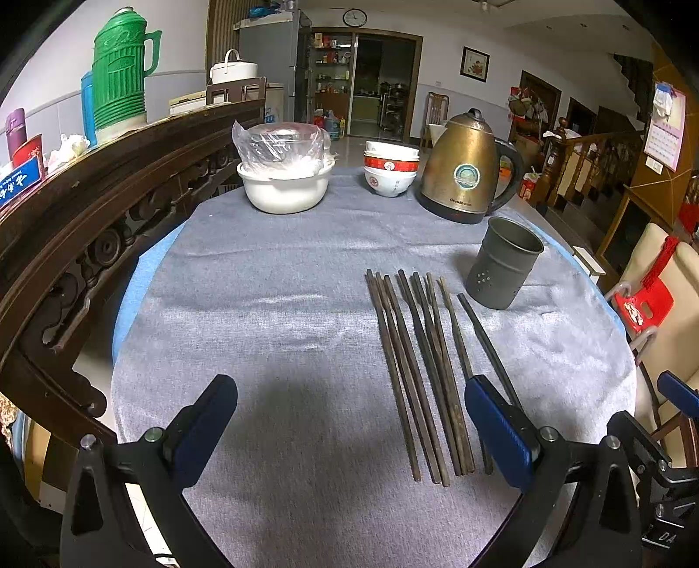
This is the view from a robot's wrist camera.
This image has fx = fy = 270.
How do the point at (419, 505) and the point at (331, 221) compare, which is closer to the camera? Format: JSON
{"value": "point at (419, 505)"}

how about the point at (330, 91), is it farther than 7 m from the camera
Format: JSON
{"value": false}

Which object has the greater depth, the point at (133, 393) or the point at (513, 160)? Format: JSON
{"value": "point at (513, 160)"}

Compute the depth of the point at (454, 126) in camera coordinates. Use meters. Format: JSON
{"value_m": 0.368}

